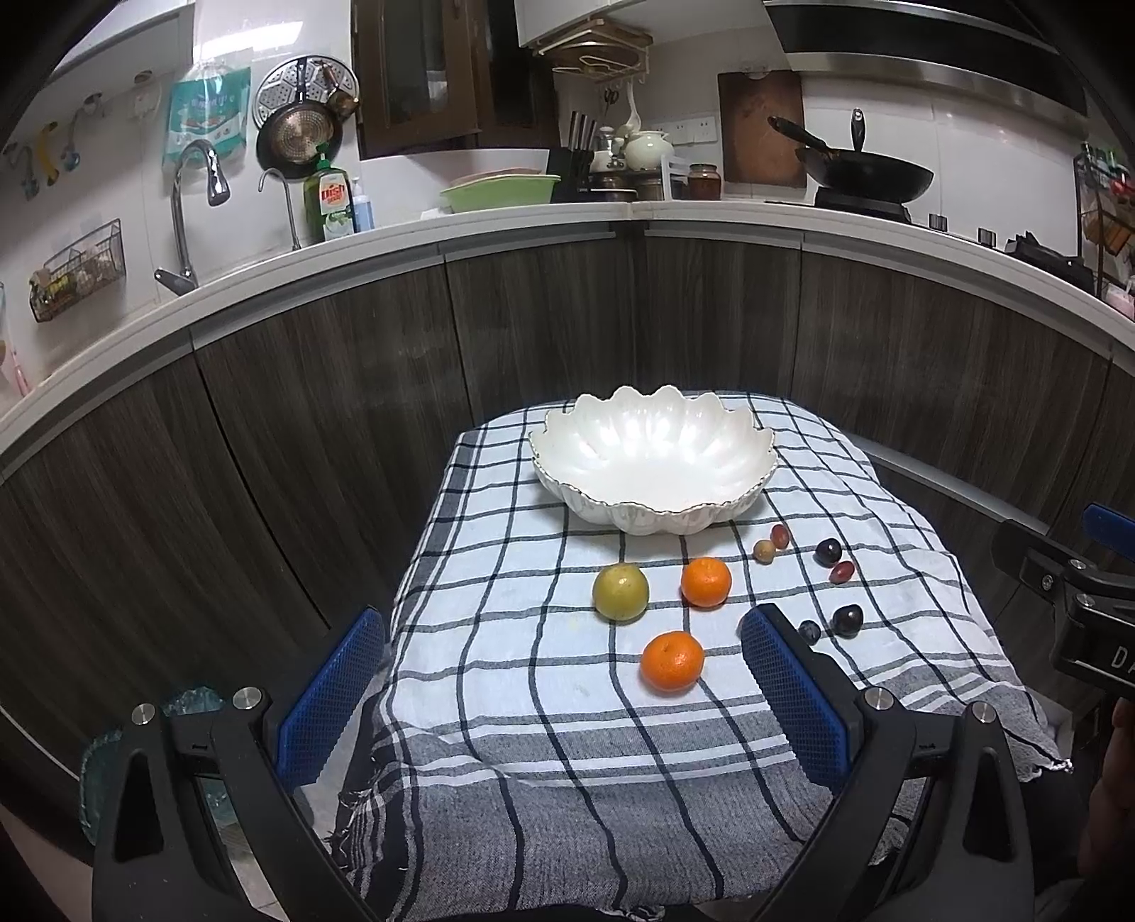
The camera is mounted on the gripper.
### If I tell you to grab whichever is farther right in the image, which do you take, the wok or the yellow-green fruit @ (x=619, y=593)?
the wok

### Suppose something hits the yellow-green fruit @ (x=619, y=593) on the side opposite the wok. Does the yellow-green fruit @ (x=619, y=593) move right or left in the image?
right

